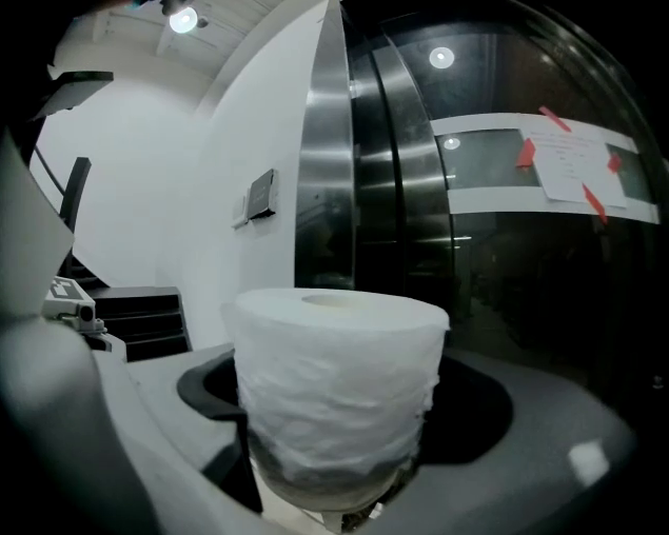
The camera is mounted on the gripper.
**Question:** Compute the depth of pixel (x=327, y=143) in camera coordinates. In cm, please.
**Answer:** Around 15.3cm

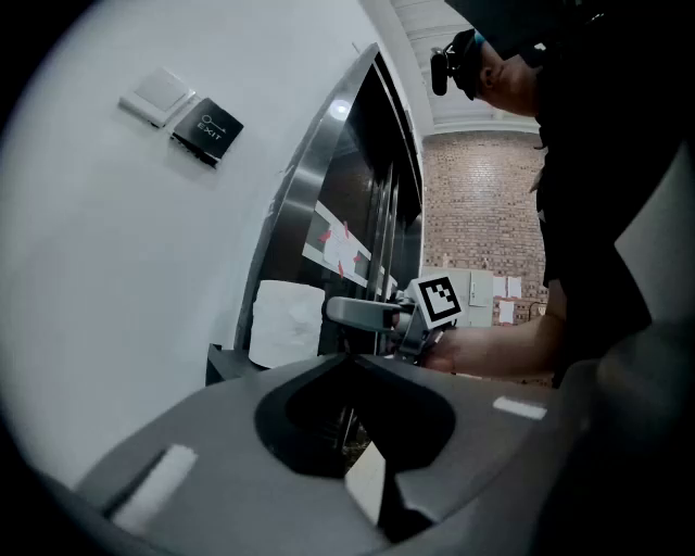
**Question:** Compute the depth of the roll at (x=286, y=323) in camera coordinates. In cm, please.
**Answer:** Around 19.6cm

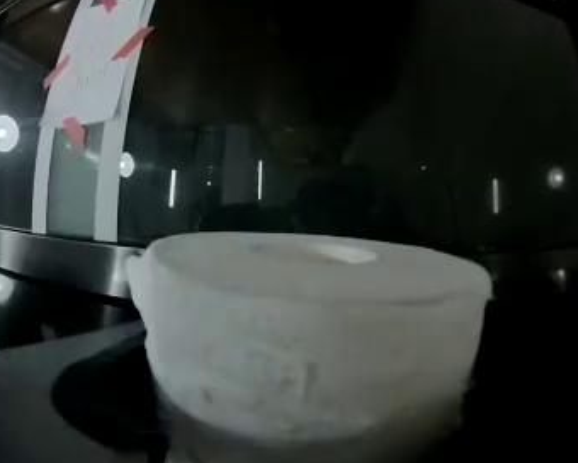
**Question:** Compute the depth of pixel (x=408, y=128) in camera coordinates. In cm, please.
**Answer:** Around 33.9cm

